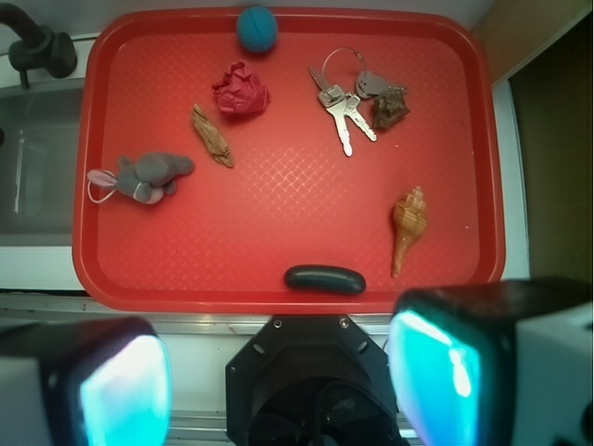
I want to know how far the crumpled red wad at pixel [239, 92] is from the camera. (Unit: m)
Looks like 0.261 m.
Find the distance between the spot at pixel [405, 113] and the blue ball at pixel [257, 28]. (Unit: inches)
That's roughly 6.3 in.
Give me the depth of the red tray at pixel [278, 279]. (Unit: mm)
288 mm.
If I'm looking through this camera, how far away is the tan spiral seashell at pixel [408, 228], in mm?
I'd estimate 277 mm.
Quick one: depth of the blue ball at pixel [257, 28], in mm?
277 mm.
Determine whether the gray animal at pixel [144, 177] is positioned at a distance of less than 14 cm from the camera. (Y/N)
N.
